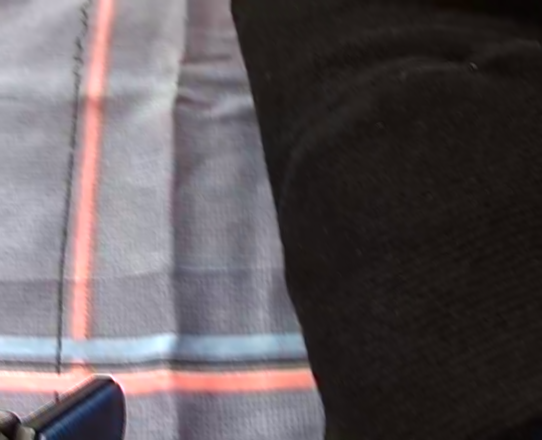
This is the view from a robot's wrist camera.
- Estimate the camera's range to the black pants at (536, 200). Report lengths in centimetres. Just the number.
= 14.1
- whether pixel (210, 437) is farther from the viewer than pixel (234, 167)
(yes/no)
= no
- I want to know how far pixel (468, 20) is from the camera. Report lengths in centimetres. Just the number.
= 21.5
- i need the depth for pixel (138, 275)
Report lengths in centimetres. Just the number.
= 19.5
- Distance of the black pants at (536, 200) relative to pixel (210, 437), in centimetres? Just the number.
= 10.9
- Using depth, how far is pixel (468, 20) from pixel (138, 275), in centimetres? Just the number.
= 14.8
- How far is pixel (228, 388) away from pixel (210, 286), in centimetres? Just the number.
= 3.4
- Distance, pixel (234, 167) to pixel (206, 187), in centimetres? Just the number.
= 1.3
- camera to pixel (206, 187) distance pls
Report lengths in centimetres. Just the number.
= 21.4
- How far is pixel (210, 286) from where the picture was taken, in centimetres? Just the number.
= 19.6
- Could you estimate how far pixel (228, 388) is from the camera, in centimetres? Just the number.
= 17.9
